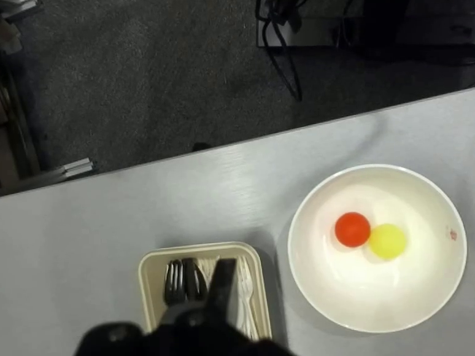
[request] Which half, bottom or top, does the white bowl @ 378,306 occupy after the frame is given a three-quarter turn anticlockwise?
[reply] bottom
[request] Which direction of camera yaw, right or left, would bring the orange-red ball @ 353,229 closer to the middle of the image?
[reply] right
[request] After a horizontal flip of this frame, like a selfie preview, where would the white bowl @ 378,306 appear: left or right?
[reply] left
